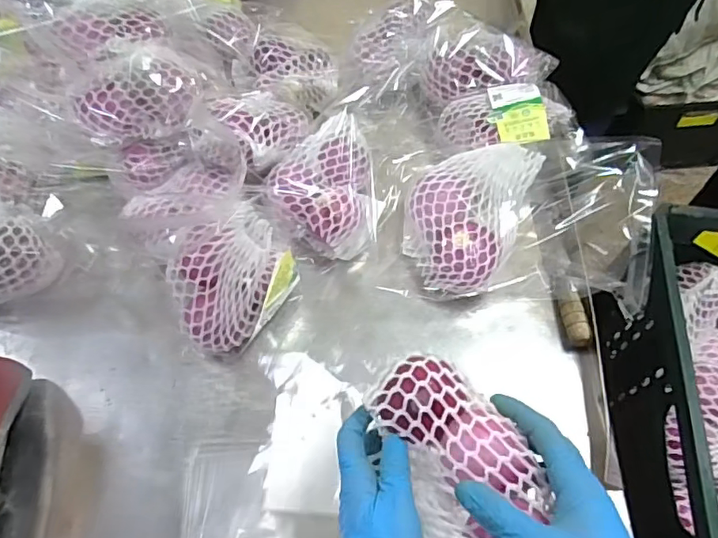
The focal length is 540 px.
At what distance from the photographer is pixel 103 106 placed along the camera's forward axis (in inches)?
25.32

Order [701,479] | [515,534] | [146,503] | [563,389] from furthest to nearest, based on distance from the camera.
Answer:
[563,389] > [146,503] > [701,479] > [515,534]

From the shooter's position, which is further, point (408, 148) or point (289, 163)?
point (408, 148)

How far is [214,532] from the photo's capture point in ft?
1.708

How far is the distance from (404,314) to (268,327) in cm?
16.0

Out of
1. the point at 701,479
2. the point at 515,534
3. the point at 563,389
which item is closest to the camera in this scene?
the point at 515,534

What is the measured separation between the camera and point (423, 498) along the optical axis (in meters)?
0.379

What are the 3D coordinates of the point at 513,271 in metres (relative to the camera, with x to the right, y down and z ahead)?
(0.179, 0.003, 0.625)

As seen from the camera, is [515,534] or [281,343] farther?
[281,343]

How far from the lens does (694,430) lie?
514 mm

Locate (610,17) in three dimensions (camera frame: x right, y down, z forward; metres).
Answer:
(0.446, -0.446, 0.959)

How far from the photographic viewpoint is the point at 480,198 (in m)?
0.611

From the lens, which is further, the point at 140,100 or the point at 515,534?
the point at 140,100

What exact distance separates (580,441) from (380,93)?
467mm

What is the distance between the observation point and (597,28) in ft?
3.192

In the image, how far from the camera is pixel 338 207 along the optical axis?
636 millimetres

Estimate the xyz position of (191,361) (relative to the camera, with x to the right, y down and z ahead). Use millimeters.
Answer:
(-190, 105, 612)

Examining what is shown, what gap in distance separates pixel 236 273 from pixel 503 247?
295mm

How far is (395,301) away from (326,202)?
14.4cm

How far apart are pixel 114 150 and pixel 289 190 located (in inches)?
8.97

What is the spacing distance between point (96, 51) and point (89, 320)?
0.332 meters

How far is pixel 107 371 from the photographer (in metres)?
0.623

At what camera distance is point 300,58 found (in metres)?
0.753
